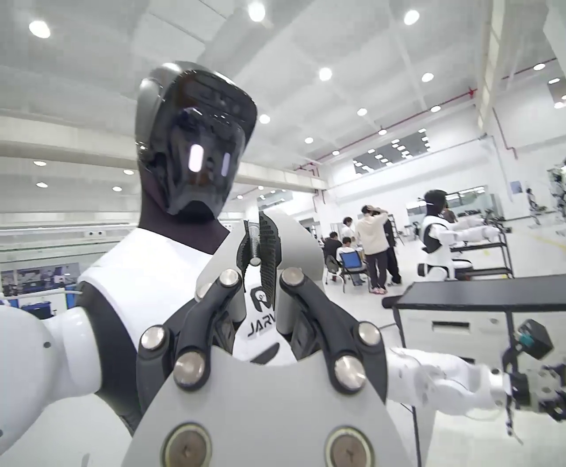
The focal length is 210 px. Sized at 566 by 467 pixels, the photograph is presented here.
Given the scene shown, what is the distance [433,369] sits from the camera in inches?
14.93

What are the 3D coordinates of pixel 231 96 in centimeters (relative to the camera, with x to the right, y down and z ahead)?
(-5.7, -18.6, 29.8)

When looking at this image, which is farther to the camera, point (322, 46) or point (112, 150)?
point (112, 150)

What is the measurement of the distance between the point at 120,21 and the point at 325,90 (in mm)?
3496

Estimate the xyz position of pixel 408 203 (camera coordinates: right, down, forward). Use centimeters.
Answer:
(398.3, -69.8, 600.7)

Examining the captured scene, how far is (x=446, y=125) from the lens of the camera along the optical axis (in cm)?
537.3

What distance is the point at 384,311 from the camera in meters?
2.420

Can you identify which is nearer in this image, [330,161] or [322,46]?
[322,46]

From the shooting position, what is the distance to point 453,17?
290.5 cm

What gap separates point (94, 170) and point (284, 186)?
4.830m

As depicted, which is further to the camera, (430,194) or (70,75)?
(70,75)

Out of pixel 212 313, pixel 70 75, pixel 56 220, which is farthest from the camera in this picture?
pixel 56 220

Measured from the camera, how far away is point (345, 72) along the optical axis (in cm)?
386.8

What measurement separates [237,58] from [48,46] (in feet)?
8.221

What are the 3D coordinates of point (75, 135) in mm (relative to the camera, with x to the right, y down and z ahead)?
(-3403, -1595, 3552)

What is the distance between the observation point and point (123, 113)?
3.796 meters

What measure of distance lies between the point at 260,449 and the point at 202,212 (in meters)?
0.331

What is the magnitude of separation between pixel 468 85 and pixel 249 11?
5.280 meters

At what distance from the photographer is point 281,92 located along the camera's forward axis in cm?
409.7

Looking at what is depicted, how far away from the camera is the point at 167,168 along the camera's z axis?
1.000 feet

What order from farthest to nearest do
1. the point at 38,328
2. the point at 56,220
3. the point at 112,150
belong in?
the point at 56,220 > the point at 112,150 > the point at 38,328

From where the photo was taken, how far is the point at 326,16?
283.8 centimetres

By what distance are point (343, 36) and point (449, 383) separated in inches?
173.99
